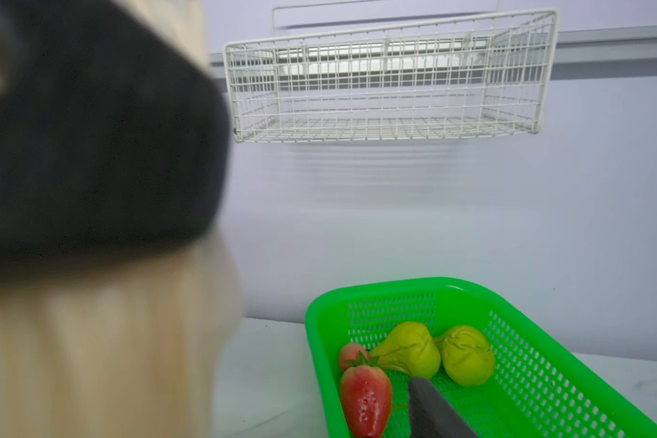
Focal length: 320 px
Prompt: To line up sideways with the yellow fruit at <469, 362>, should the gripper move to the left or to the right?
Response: right

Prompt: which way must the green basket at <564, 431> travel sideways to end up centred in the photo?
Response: left

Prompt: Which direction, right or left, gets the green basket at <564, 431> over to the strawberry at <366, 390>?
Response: left

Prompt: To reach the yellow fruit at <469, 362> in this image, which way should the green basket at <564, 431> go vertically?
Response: up

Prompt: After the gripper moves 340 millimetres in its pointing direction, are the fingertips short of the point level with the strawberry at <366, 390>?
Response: no

